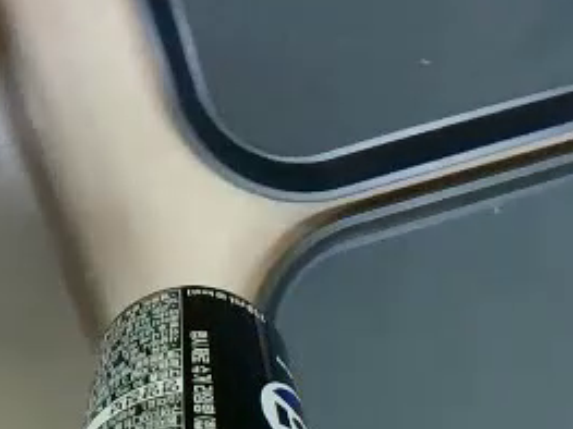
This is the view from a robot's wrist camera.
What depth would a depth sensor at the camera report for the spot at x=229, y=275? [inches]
13.5 in
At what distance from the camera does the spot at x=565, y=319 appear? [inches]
14.6 in
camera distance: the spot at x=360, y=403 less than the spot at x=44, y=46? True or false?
False
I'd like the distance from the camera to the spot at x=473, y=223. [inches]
13.9 in
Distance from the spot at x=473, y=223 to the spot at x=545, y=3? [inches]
4.1 in
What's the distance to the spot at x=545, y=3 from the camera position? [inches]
13.1 in
